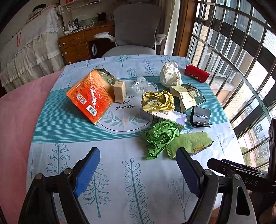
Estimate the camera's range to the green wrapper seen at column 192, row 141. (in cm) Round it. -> 22 cm.
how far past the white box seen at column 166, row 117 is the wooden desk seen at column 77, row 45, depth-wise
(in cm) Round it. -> 76 cm.
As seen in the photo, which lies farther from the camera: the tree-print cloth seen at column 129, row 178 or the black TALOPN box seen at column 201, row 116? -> The black TALOPN box.
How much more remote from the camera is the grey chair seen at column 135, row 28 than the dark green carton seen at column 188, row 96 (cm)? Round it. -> 60 cm.
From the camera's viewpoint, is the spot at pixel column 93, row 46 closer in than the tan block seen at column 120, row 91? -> No.
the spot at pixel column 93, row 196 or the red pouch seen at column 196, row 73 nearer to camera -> The spot at pixel column 93, row 196.
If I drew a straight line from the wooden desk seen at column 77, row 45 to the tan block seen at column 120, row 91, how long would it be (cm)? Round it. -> 124 cm.
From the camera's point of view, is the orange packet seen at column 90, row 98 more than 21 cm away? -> Yes.
